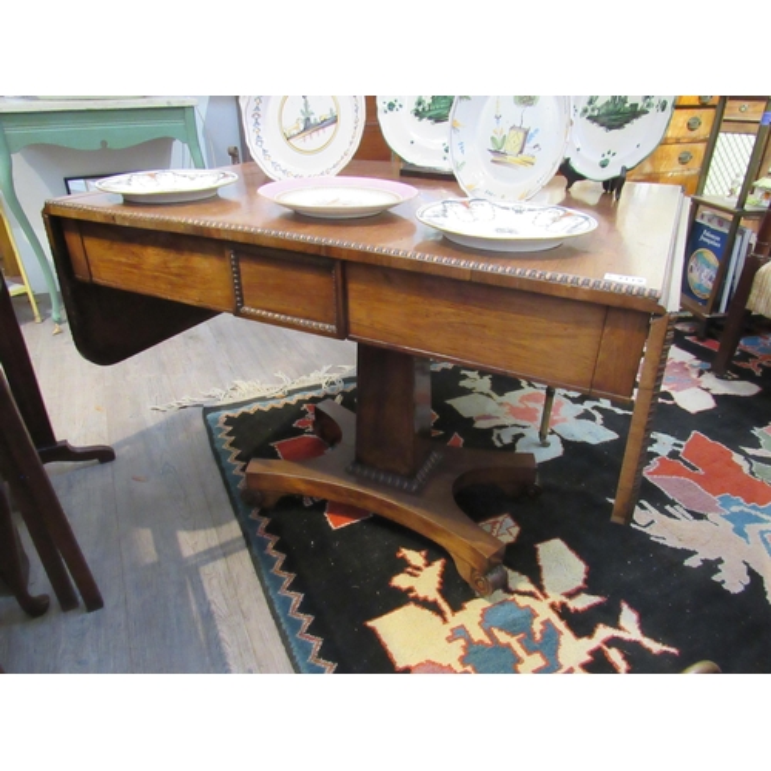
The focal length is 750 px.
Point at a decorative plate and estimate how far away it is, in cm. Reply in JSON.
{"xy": [505, 224], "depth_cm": 108.1}
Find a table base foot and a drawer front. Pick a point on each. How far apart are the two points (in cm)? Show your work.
Table base foot: pixel (404, 503), depth ≈ 144.5 cm
Drawer front: pixel (498, 330), depth ≈ 100.0 cm
Offset in the image plane ≈ 32.3 cm
Depth offset = 144.5 − 100.0 = 44.5 cm
Total distance = √(offset in the image plane² + depth offset²) = √(32.3² + 44.5²) = 55.0 cm
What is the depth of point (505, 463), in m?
1.57
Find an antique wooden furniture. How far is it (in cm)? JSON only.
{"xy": [392, 323], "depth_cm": 107.7}
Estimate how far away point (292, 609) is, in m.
1.32
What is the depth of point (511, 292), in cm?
97.2
